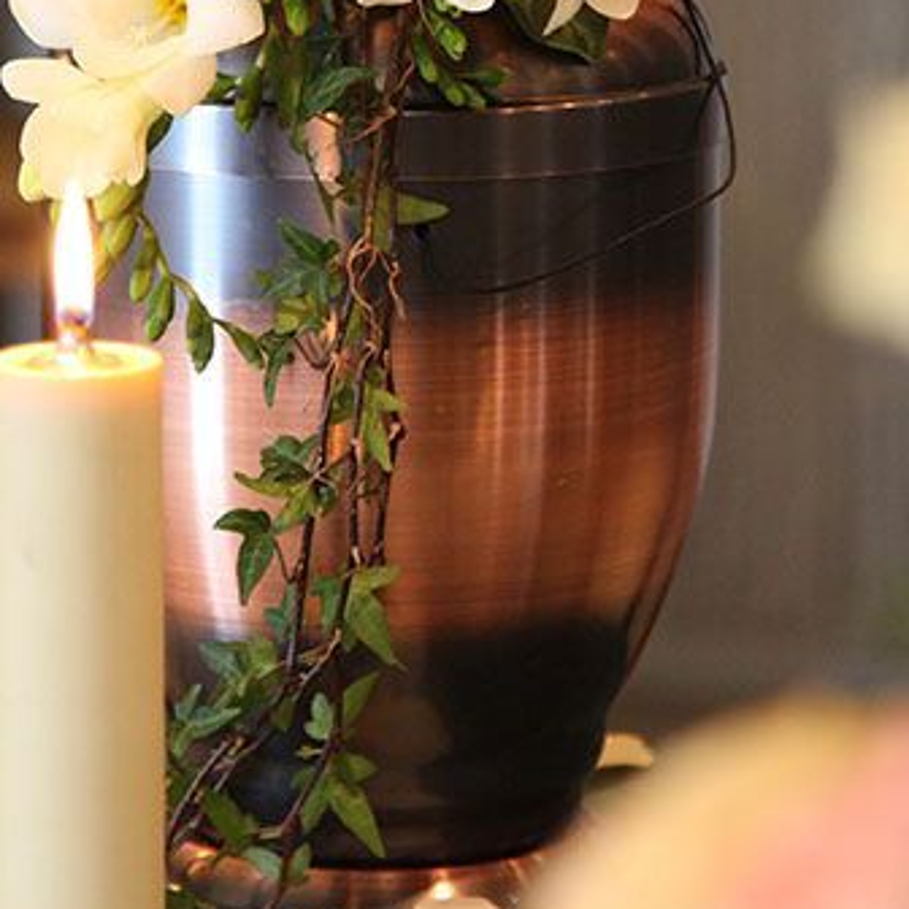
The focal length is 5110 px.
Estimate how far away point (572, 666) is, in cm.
160.1
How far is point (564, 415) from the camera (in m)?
1.563
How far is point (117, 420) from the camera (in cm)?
143.1
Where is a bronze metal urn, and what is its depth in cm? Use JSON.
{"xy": [488, 415], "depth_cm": 155.3}
